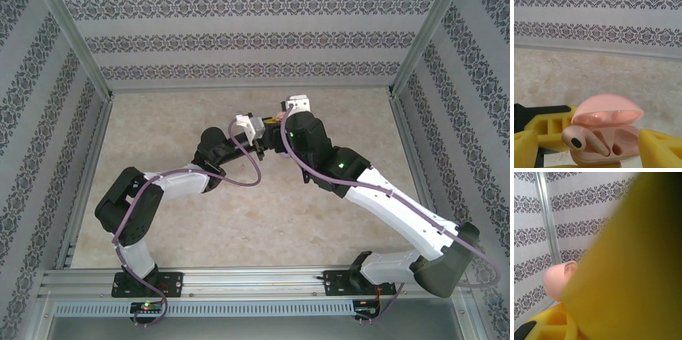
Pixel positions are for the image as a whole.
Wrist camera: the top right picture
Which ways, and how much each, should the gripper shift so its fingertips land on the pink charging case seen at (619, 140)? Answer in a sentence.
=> In gripper coordinates, the offset from the fingertips to the pink charging case seen at (619, 140) is 0.020 m to the right, 0.009 m down and 0.006 m forward.
